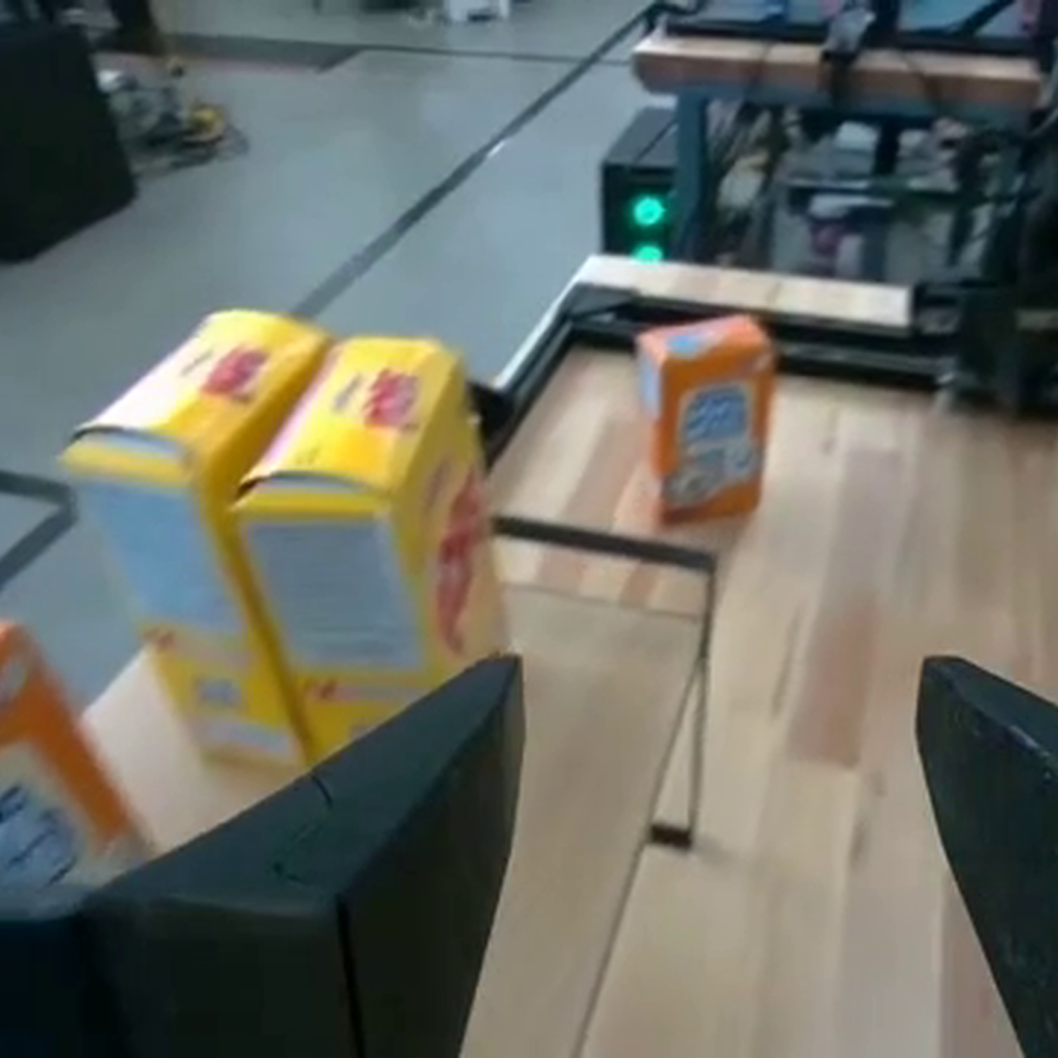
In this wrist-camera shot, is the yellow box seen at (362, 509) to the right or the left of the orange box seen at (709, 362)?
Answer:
Left
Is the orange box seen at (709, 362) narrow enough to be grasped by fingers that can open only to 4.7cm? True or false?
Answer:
False
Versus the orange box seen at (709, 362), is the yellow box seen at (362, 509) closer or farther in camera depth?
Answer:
Closer
